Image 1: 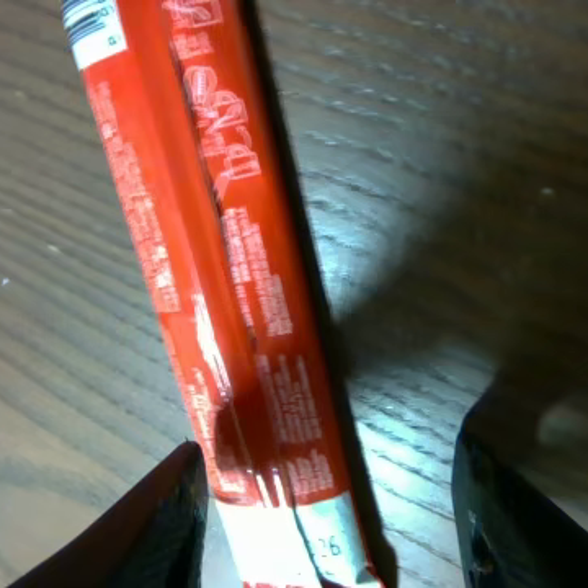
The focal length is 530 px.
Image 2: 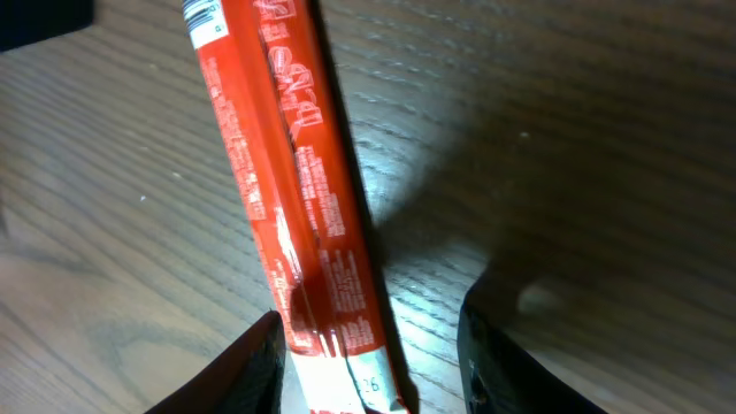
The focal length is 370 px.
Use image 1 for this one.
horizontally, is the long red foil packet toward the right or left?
left
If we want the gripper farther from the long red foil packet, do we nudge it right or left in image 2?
right
